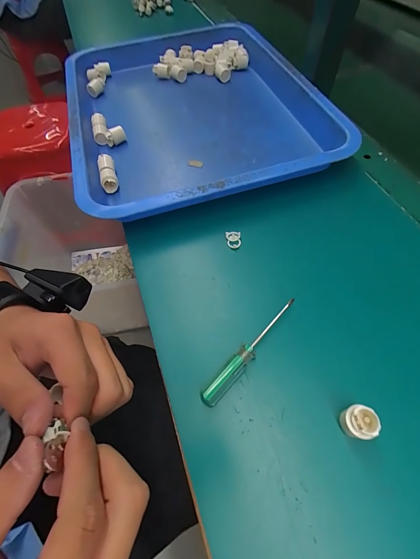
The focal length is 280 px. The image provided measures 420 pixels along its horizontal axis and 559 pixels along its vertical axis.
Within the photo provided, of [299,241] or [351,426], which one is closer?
[351,426]

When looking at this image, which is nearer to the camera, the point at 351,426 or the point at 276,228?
the point at 351,426

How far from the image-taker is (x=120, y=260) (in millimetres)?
1112

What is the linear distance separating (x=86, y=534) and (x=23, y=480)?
1.52 inches

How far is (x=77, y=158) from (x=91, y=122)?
0.370ft

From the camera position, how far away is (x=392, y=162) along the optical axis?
0.356 metres

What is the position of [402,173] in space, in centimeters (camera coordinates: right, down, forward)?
(23.9, -13.2, 34.4)

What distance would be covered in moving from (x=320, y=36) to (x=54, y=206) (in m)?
0.893

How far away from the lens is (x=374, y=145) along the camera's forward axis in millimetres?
372

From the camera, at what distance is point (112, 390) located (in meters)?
0.176

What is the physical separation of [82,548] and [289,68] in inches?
21.88

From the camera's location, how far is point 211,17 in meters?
0.652

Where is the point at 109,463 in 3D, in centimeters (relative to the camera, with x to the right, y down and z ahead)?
(-5.4, 9.8, 14.8)

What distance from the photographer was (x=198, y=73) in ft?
1.656

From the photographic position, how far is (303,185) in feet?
1.137

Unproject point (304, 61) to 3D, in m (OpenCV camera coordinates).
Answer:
(0.186, -0.428, 0.545)

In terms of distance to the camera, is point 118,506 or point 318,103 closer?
point 118,506

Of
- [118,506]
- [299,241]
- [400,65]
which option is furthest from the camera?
[400,65]

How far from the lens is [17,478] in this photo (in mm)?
128

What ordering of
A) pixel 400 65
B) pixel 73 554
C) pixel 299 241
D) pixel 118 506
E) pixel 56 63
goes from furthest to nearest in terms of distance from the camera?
pixel 56 63 > pixel 400 65 > pixel 299 241 > pixel 118 506 > pixel 73 554

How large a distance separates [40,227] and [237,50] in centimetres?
81.0

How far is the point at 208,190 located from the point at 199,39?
1.568ft

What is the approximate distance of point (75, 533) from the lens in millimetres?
116
